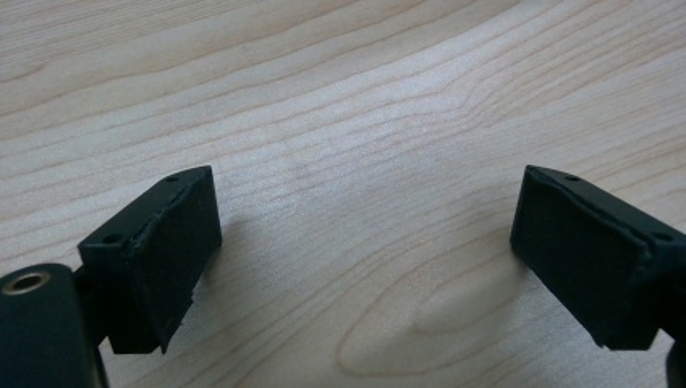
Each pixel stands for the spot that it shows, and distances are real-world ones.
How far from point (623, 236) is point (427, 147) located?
0.198 ft

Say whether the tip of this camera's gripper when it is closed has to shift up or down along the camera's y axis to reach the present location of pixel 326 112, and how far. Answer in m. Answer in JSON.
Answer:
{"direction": "up", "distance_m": 0.030}

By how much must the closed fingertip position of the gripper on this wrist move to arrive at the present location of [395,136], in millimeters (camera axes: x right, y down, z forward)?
(7, -21, 4)

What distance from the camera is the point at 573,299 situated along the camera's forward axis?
0.075 meters

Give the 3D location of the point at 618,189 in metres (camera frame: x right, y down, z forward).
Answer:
(0.086, -0.001, 0.109)

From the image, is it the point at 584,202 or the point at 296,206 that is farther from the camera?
the point at 296,206

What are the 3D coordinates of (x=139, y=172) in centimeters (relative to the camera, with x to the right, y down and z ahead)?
(-6.4, -0.7, 11.0)

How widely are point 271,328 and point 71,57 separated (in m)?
0.122

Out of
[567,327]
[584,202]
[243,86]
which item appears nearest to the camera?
[584,202]

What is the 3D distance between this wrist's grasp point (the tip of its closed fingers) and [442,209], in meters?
0.021

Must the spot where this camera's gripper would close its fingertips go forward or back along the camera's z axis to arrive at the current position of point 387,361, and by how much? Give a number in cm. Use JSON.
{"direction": "back", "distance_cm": 2.2}

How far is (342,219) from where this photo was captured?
104 millimetres

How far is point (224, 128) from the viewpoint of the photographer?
116 millimetres

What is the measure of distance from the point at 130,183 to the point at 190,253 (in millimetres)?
48

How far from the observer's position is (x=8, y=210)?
4.10 inches

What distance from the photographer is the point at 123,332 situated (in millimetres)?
64

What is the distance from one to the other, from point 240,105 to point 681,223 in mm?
143

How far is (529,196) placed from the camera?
86mm

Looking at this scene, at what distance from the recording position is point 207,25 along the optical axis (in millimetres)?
134

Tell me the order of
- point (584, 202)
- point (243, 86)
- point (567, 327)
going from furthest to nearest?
point (243, 86) > point (567, 327) > point (584, 202)

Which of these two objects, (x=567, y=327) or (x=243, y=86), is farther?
(x=243, y=86)

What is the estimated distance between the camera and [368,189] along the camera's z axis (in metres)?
0.108

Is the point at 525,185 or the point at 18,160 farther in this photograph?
the point at 18,160

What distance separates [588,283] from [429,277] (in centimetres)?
3.8

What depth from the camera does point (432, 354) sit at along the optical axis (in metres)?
0.090

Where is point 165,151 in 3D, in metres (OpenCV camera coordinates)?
(-0.057, -0.014, 0.113)

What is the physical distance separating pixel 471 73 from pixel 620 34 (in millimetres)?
65
